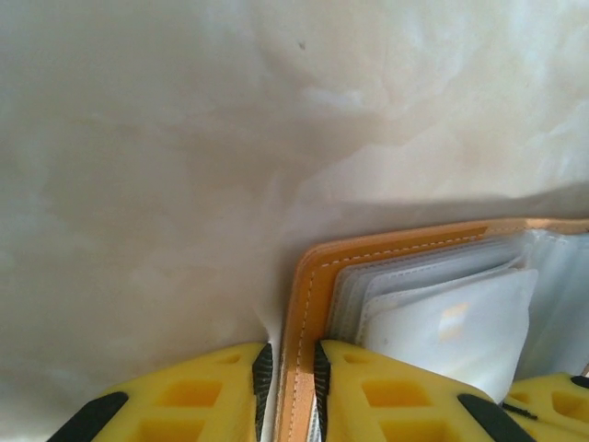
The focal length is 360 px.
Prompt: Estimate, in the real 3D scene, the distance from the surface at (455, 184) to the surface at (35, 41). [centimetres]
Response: About 9.3 cm

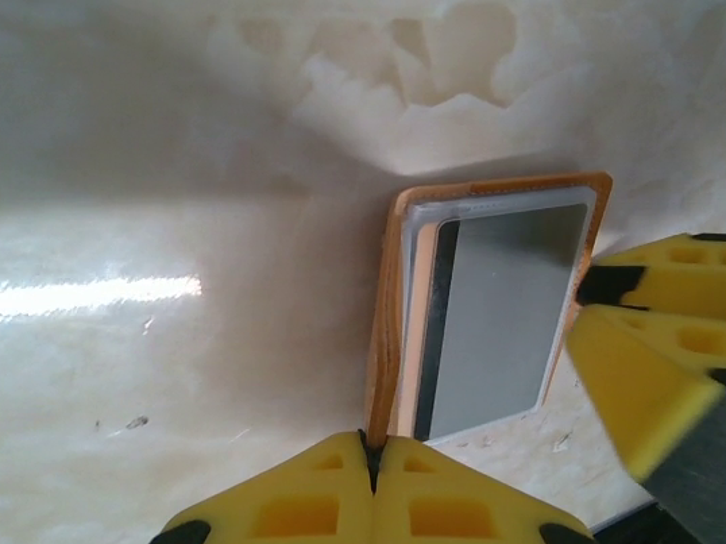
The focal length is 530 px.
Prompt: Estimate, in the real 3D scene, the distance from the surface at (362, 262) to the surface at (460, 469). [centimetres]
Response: About 8.3 cm

